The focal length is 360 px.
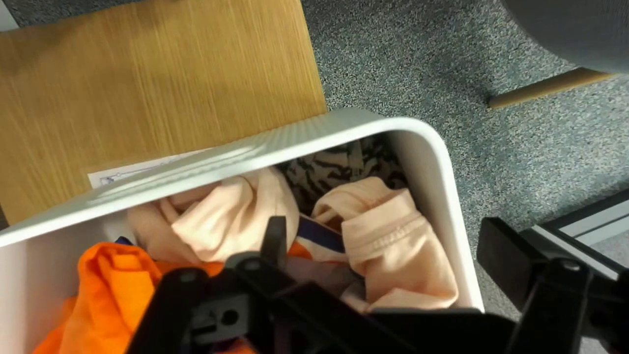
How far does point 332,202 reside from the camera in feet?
0.665

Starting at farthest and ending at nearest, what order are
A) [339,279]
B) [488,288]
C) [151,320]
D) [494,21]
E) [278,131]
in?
[488,288] > [494,21] > [278,131] > [339,279] > [151,320]

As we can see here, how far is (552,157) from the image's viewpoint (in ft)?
3.323

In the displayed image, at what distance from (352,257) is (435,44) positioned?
2.938 feet

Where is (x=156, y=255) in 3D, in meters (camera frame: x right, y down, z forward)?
(-0.116, 0.055, 0.261)

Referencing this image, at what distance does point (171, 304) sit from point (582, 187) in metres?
1.240

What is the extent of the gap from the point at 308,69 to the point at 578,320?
265mm

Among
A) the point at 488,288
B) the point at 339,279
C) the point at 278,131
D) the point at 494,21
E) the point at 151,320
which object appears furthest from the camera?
the point at 488,288

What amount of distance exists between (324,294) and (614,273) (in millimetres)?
930

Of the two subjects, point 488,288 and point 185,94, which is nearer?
point 185,94

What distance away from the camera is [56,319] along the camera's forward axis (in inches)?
10.18

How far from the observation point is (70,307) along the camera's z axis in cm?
26.1

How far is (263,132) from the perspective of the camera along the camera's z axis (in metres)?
0.314

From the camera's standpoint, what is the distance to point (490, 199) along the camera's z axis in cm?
104.0

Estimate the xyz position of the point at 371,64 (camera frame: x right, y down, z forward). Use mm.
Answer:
(146, -304, 955)

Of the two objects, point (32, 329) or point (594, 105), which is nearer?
point (32, 329)

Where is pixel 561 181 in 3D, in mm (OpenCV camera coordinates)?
(702, 5, 1031)

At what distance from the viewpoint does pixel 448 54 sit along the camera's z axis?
0.946m

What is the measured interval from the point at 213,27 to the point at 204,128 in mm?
83

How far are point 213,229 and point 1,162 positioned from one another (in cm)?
26.0

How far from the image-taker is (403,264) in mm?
183

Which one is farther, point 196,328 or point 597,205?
point 597,205

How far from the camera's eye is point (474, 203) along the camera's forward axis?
41.11 inches
